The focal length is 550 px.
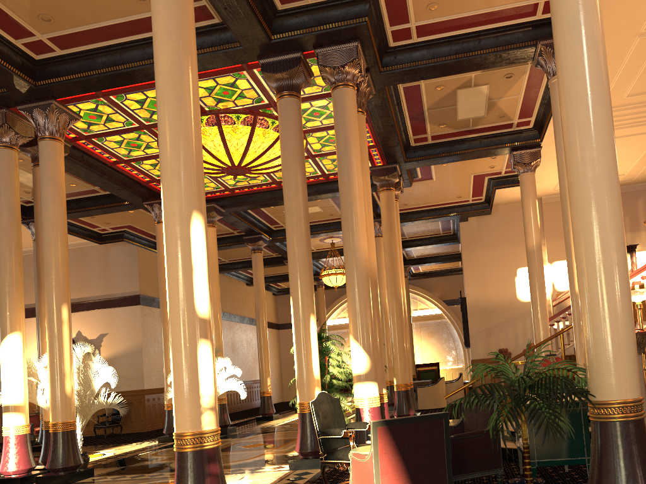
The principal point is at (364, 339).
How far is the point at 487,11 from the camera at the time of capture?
25.3 feet

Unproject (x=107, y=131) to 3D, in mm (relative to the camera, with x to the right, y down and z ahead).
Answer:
(-4895, -3901, 10265)

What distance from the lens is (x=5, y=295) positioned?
8583 millimetres

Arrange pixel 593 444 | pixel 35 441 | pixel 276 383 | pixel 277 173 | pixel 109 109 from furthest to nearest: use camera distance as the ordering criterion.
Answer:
pixel 276 383, pixel 35 441, pixel 277 173, pixel 109 109, pixel 593 444

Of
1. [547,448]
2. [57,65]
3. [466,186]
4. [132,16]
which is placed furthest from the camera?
[466,186]

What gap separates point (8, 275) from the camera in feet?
28.3

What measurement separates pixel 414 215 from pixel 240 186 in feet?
19.4

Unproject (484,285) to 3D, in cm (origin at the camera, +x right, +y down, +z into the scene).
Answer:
(383, -176, 1792)

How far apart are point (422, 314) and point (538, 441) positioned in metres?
24.6

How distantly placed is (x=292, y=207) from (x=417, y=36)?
3.22 m

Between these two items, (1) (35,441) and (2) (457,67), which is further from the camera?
(1) (35,441)

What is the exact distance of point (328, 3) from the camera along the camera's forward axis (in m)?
7.24

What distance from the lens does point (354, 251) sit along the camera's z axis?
7.66 meters

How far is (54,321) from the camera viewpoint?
8.42m

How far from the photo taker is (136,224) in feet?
53.2

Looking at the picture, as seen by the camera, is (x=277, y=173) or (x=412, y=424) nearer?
(x=412, y=424)

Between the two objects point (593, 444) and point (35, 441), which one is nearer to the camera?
point (593, 444)

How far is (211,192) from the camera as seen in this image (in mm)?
13958

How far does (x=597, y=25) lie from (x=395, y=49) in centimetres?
513

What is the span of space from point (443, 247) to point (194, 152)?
19530 mm

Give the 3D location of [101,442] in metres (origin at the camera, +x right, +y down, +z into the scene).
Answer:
(-7.15, 2.78, 14.89)

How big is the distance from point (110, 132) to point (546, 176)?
1124 centimetres

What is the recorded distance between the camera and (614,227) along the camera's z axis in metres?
3.85
